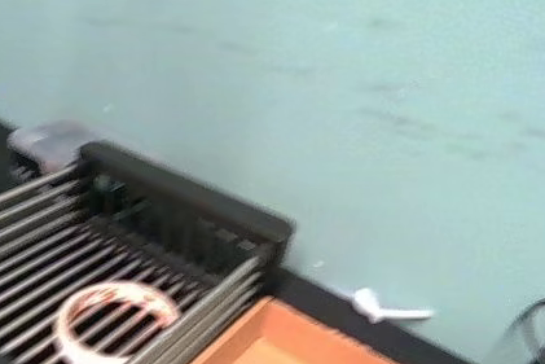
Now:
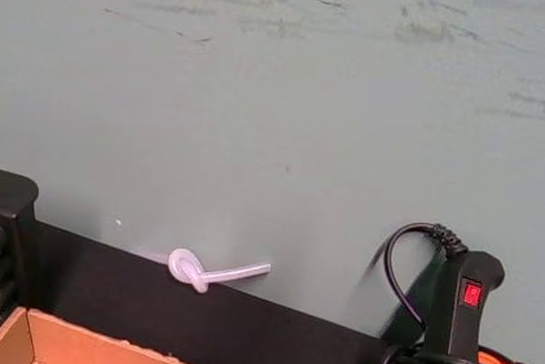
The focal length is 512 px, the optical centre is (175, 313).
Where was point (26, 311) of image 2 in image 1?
[270, 300]
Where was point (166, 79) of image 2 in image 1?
[385, 174]
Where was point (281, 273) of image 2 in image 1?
[439, 321]
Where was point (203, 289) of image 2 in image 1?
[375, 321]
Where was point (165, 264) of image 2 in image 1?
[349, 299]
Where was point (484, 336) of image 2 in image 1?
out of view
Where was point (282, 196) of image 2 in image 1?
[453, 263]
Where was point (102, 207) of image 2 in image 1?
[310, 252]
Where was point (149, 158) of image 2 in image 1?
[357, 223]
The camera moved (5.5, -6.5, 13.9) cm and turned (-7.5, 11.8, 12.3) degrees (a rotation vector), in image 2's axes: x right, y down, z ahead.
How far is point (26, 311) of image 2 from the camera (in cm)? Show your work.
Same point in image 1: (270, 300)
Lens distortion: small
Corrected for the turn = (270, 300) rotated by (7.5, -11.8, -12.3) degrees = (153, 225)
Parallax in x = 153 - 26 = 127 px
Pixels from centre = 153 - 175 = -22 px
Depth = (focal length × move right - pixels from centre × move ahead) / parallax = (512 × 5.5 - (-22) × 13.9) / 127 = (2816 - (-305.8)) / 127 = 3121.8 / 127 = 24.6 cm
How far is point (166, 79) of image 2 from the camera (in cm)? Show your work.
Same point in image 1: (385, 174)
Lens distortion: small
Corrected for the turn = (385, 174) rotated by (7.5, -11.8, -12.3) degrees = (237, 78)
Parallax in x = 237 - 166 = 71 px
Pixels from centre = 237 - 175 = 62 px
Depth = (focal length × move right - pixels from centre × move ahead) / parallax = (512 × 5.5 - 62 × 13.9) / 71 = (2816 - 861.8) / 71 = 1954.2 / 71 = 27.5 cm
